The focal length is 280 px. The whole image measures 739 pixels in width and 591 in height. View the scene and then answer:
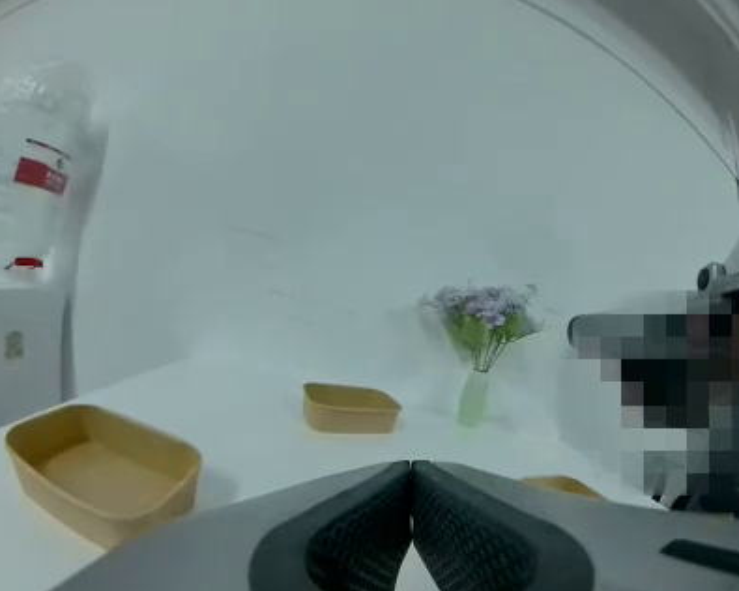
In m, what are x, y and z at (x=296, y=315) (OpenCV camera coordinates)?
(-0.165, 0.043, 0.635)

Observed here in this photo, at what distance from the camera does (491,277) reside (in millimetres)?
662

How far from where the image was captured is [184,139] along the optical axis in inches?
25.14

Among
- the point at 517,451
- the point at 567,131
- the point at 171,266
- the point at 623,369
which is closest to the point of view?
the point at 623,369

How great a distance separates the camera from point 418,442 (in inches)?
17.73

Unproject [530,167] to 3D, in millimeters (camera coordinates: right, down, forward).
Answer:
(434, -367, 683)

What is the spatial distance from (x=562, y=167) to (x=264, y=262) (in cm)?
85.1

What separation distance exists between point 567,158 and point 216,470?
3.495ft

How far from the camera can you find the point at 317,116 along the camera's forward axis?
65.7 cm

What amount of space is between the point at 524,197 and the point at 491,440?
2.034 feet

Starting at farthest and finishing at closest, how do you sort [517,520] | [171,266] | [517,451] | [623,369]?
[171,266], [517,451], [623,369], [517,520]

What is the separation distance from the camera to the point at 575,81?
0.72m

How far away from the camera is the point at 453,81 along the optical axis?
68.4cm

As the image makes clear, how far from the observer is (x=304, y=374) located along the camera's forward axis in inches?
24.82

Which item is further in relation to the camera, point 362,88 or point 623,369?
point 362,88

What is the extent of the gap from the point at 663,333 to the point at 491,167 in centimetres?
67.3

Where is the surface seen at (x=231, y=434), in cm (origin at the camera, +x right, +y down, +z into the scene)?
(-19.4, 18.6, 34.7)

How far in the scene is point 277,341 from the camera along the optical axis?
630 mm

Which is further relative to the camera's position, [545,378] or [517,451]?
[545,378]

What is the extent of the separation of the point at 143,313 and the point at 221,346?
0.23 m

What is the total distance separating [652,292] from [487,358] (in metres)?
0.73

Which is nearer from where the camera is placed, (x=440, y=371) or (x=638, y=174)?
(x=440, y=371)

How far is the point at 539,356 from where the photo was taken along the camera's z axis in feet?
2.17
